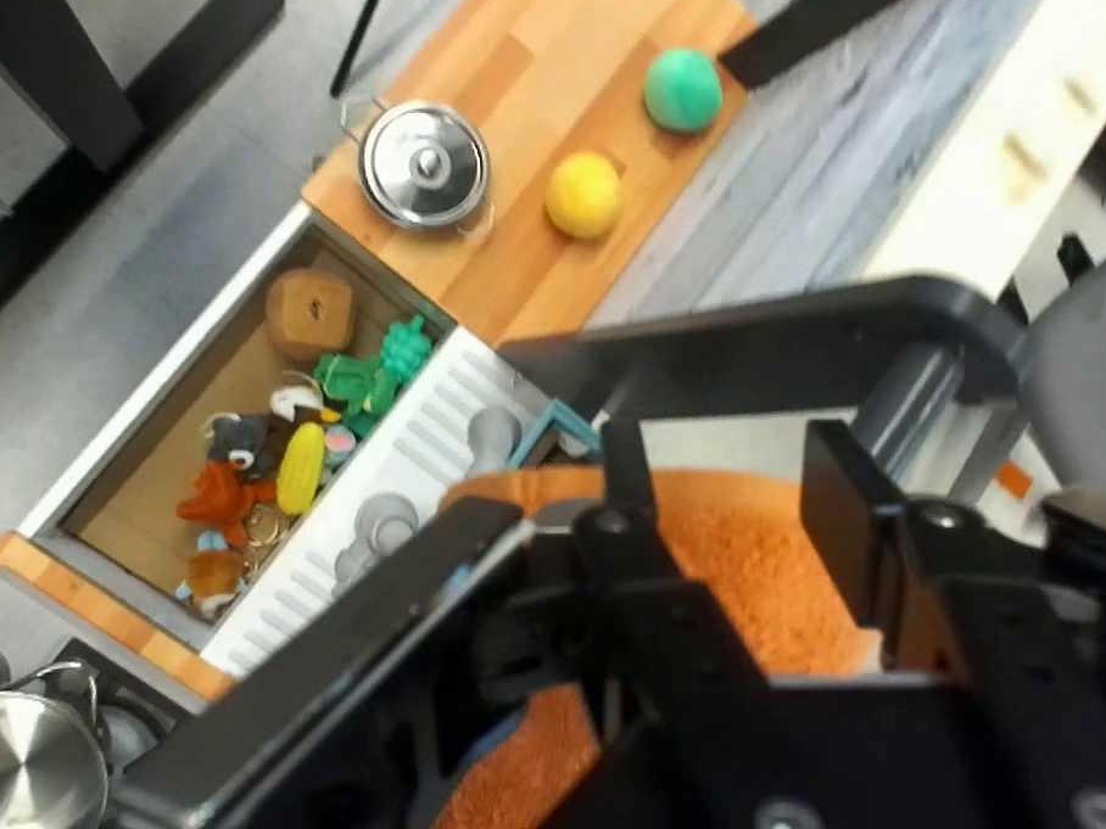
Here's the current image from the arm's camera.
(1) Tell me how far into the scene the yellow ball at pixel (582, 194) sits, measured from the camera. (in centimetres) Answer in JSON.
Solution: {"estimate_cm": 71.0}
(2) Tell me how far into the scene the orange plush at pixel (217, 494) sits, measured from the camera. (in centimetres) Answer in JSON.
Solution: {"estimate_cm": 71.3}
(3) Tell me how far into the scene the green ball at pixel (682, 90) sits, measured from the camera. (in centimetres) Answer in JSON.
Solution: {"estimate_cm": 74.0}
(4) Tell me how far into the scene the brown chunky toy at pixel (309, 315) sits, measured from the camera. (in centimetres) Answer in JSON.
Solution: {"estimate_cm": 72.2}
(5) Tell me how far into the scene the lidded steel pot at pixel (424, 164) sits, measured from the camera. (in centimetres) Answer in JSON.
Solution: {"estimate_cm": 68.8}
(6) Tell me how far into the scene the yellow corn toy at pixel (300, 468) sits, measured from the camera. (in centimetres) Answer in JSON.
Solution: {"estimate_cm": 73.7}
